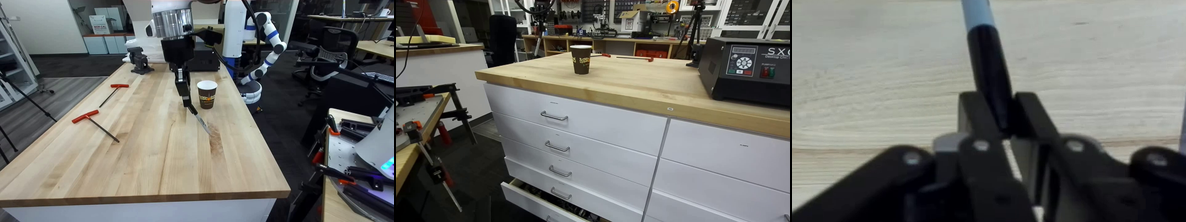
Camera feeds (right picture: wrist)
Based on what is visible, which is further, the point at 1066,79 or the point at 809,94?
the point at 1066,79

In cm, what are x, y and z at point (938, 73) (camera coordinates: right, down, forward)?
(-3.4, -2.5, 32.7)

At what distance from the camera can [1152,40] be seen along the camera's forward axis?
354mm

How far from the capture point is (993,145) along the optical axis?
0.131 metres

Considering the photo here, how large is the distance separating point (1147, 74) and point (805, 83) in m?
0.233

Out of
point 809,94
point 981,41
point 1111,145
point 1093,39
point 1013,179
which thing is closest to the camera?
point 1013,179

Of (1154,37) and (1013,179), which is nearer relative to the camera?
(1013,179)

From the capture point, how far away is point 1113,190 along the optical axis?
0.353 feet

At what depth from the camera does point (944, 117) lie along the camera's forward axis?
338 mm

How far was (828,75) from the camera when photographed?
0.311 meters

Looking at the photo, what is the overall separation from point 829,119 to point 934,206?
0.219 m

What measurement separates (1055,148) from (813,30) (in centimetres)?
21.8

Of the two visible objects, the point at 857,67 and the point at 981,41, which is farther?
the point at 857,67

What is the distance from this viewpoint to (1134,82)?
36.1 centimetres

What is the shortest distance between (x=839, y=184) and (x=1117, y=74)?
27.9cm

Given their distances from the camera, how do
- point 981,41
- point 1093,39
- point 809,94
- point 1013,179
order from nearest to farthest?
point 1013,179, point 981,41, point 809,94, point 1093,39

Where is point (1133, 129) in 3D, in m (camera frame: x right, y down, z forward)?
(0.100, 0.012, 0.373)

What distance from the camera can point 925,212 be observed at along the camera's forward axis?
12.2 centimetres

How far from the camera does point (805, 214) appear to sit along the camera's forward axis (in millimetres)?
96

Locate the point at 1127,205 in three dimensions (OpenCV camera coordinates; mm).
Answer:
(27, 18, 104)

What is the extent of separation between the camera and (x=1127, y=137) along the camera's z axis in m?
0.373

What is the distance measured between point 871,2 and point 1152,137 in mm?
221

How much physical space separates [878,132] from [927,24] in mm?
81
